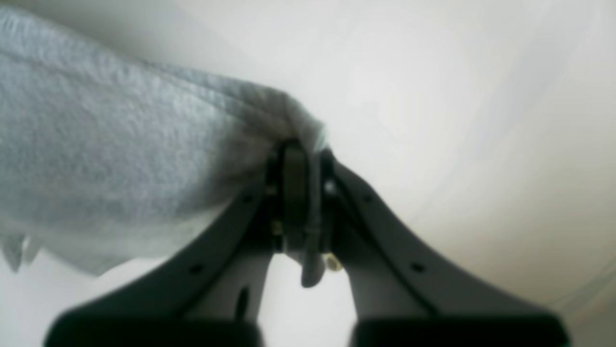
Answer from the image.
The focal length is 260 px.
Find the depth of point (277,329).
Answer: 0.485 metres
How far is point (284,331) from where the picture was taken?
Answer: 0.487 metres
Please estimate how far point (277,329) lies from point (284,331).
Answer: 0.013 metres
